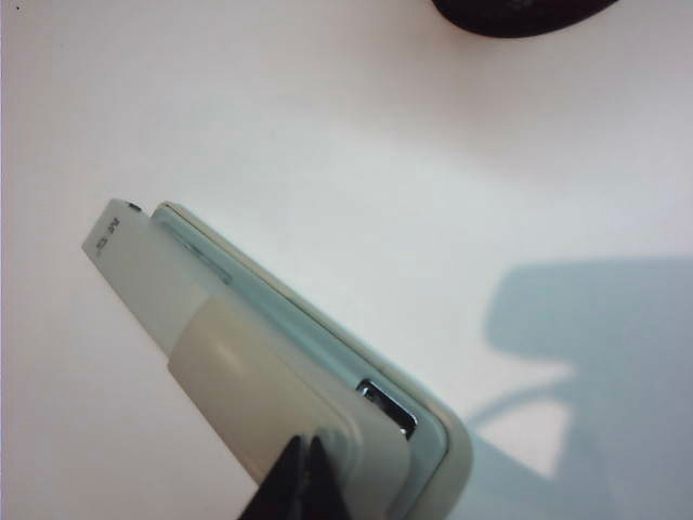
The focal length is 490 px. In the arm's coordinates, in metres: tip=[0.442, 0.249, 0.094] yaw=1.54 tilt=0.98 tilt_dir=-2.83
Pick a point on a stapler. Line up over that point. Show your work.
Stapler: pixel (271, 371)
Spot straight below the gripper: (335, 449)
Offset right in the picture ≈ -0.019 m
Offset up in the picture ≈ 0.017 m
Picture right, in the arm's axes = (cos(yaw), sin(yaw)) = (cos(1.54), sin(1.54)) = (0.031, 1.000)
Picture up, in the arm's axes = (-sin(yaw), cos(yaw)) = (-1.000, 0.031)
Move = offset right × picture right + offset up × picture up = -0.019 × (0.031, 1.000) + 0.017 × (-1.000, 0.031) = (-0.018, -0.018) m
New position = tip + move = (0.442, 0.249) + (-0.018, -0.018) = (0.424, 0.231) m
Length of the move = √((-0.018)² + (-0.018)²) = 0.025 m
Lined up before the move (within 0.02 m)? 0.025 ≥ 0.02, so no
